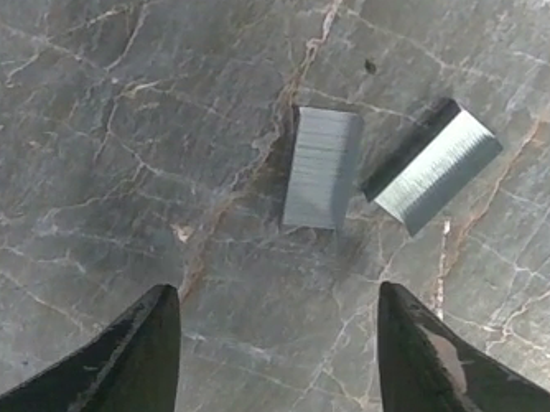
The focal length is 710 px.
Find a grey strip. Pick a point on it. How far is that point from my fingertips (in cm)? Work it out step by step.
Where the fingertips would meet: pixel (276, 297), depth ≈ 14.9 cm
Grey strip: pixel (330, 131), depth ≈ 14.1 cm
Ahead = object depth - fingertip depth = 14.1 - 14.9 = -0.8 cm
Right of the fingertips ≈ 1.1 cm
Down from the fingertips ≈ -3.4 cm
Total distance = sqrt(ahead^2 + right^2 + down^2) = sqrt((-0.8)^2 + 1.1^2 + (-3.4)^2) = 3.7 cm
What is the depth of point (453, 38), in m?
0.134
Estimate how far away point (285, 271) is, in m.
0.155
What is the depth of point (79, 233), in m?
0.148
